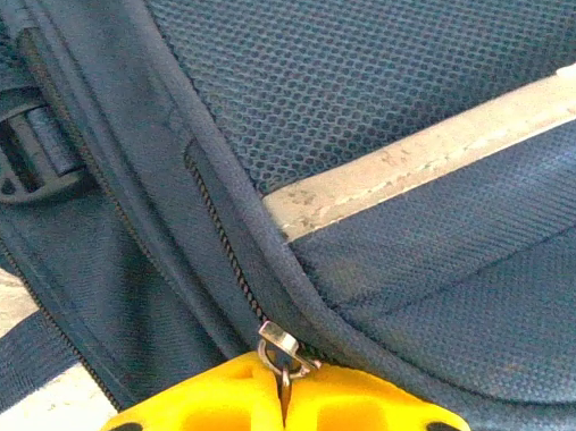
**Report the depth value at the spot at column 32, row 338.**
159 millimetres

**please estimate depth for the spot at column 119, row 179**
110 millimetres

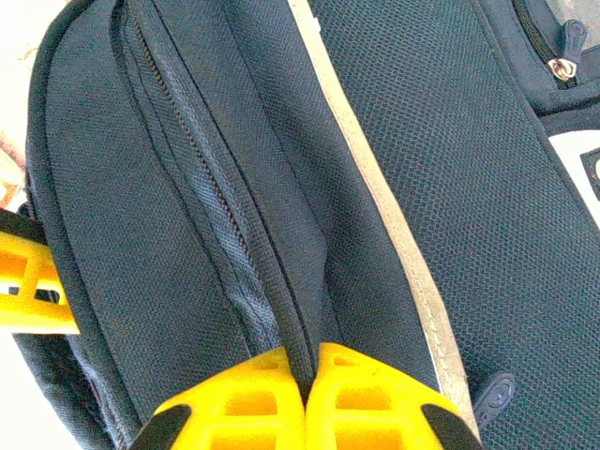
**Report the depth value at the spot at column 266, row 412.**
70 millimetres

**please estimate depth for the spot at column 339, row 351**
86 millimetres

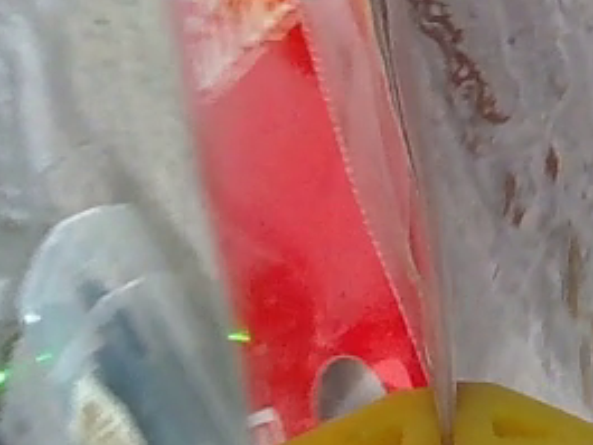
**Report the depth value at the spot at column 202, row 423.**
199 millimetres

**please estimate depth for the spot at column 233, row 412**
196 millimetres

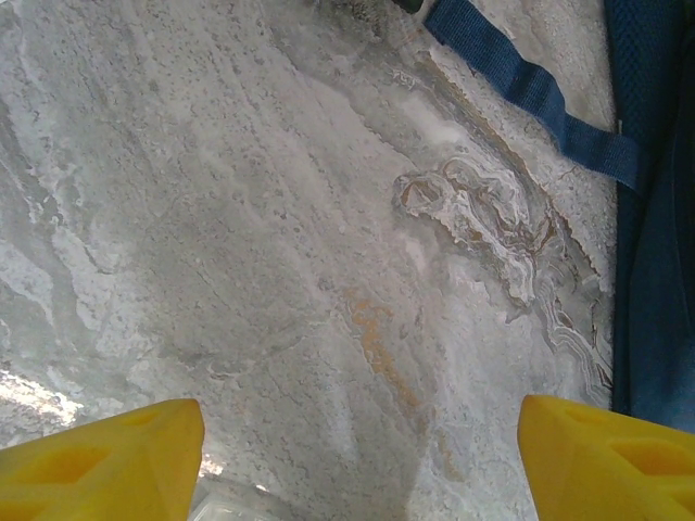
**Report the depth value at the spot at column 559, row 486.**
76 millimetres

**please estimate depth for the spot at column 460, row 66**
208 millimetres

